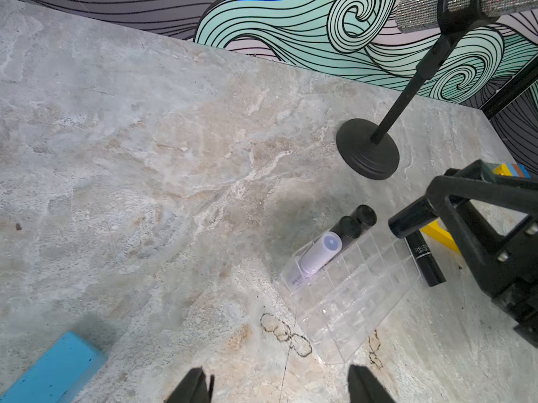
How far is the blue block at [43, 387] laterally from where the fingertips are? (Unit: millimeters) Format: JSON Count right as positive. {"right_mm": -154}
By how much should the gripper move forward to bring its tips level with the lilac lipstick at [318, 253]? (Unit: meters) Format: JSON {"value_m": 0.106}
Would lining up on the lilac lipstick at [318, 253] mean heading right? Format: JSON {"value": true}
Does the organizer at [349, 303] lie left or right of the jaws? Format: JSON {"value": "right"}
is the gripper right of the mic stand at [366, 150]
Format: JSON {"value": false}
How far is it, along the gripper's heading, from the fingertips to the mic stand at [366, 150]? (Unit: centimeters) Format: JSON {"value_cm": 34.8}
